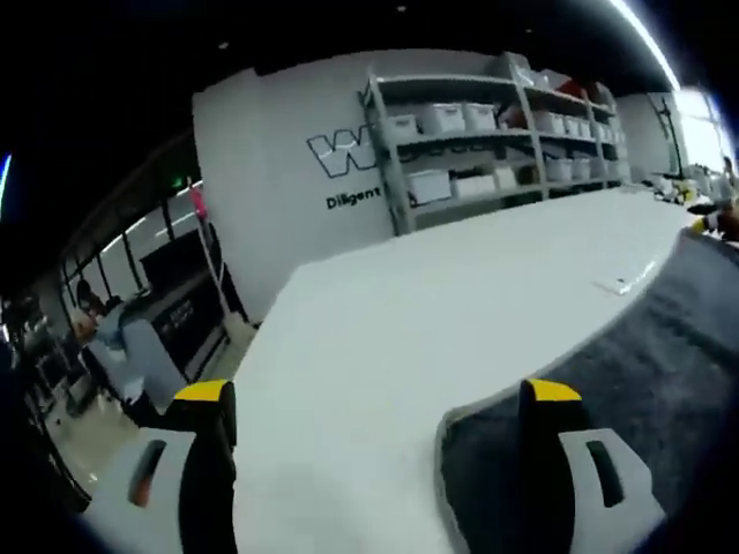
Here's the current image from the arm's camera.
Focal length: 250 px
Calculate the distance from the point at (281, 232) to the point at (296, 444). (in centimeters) Approx. 222.5cm.
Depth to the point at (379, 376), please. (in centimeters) Approx. 20.4cm.
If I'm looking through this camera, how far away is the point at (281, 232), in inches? Approx. 84.6in.
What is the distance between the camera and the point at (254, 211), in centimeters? Approx. 201.9cm.
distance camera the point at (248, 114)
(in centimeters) Approx. 174.4cm.
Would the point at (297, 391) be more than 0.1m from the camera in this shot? Yes.
